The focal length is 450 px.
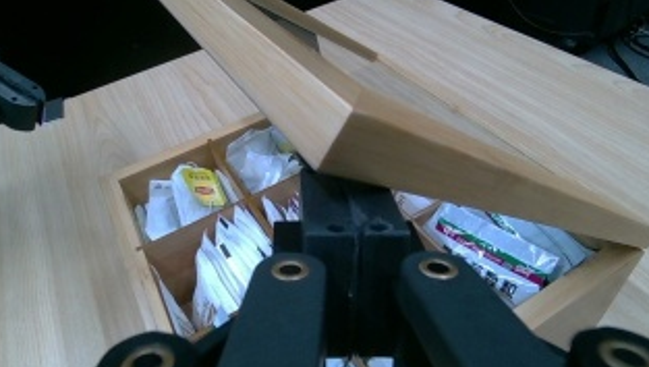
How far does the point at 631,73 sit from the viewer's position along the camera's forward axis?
1572mm

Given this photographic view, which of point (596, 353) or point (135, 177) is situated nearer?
point (596, 353)

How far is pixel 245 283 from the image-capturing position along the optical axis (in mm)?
242

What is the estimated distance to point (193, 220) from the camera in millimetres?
277

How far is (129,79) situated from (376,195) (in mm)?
530

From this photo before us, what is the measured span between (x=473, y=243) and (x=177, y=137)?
12.31 inches

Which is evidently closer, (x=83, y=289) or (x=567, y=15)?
(x=83, y=289)

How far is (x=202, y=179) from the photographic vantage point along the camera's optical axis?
0.30 meters

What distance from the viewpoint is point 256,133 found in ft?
1.08

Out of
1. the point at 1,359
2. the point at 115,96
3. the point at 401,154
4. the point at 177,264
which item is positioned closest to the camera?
the point at 401,154

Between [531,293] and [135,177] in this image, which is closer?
[531,293]

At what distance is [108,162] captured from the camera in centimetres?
42.8

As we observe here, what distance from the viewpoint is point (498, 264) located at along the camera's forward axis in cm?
23.2

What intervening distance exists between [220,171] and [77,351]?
15.1 centimetres

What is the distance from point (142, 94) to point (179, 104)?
6.1 cm

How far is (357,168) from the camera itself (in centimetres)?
8.5

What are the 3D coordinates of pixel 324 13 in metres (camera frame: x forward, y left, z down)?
(0.614, 0.000, -0.236)

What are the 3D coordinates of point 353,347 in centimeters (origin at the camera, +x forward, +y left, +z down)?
(8.2, -0.5, 2.9)

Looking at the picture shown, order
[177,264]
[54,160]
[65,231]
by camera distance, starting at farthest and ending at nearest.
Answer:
[54,160] > [65,231] > [177,264]

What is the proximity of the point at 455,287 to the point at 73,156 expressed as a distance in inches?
18.31

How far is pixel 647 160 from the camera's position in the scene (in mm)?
374

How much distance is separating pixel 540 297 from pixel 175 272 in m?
0.20

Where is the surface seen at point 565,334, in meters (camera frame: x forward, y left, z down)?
(0.251, -0.128, 0.080)
